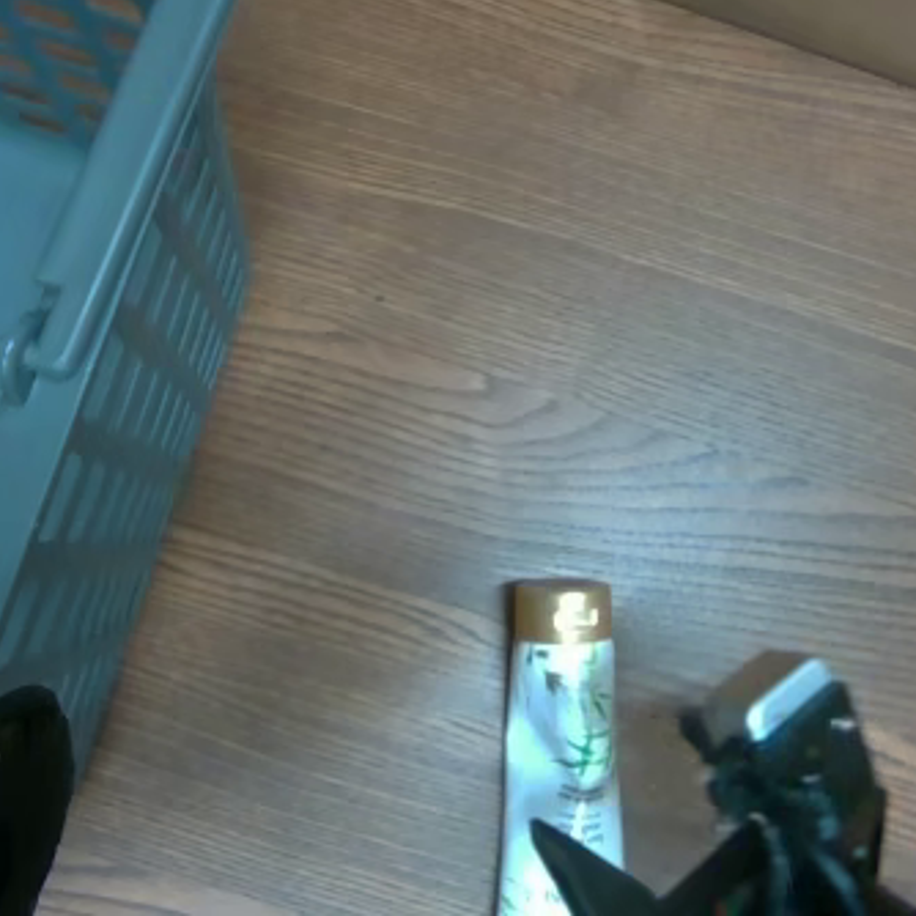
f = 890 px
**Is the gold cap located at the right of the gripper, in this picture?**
Yes.

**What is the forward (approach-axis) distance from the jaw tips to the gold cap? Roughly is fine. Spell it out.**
Twenty-eight centimetres.

